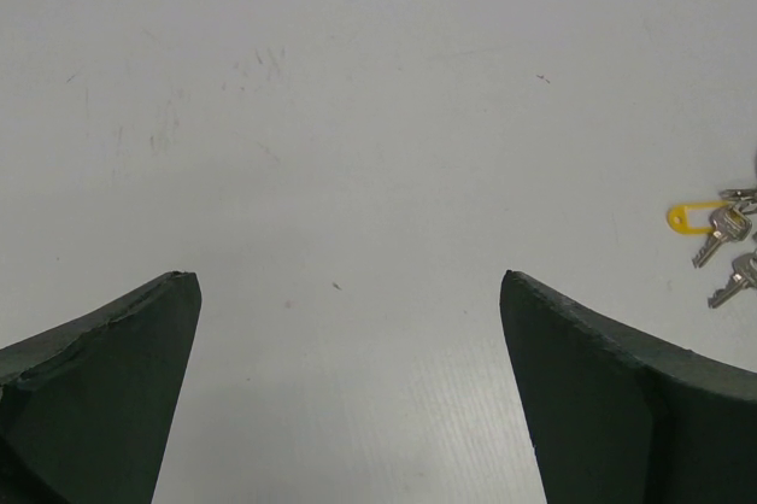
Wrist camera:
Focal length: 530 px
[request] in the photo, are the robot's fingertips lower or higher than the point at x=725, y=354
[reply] Higher
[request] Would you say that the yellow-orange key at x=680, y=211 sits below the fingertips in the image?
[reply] No
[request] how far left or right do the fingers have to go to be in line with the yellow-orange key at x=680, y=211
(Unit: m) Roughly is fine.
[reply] Right 0.24 m
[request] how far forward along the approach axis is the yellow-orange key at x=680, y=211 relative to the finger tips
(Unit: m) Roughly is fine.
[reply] 0.16 m
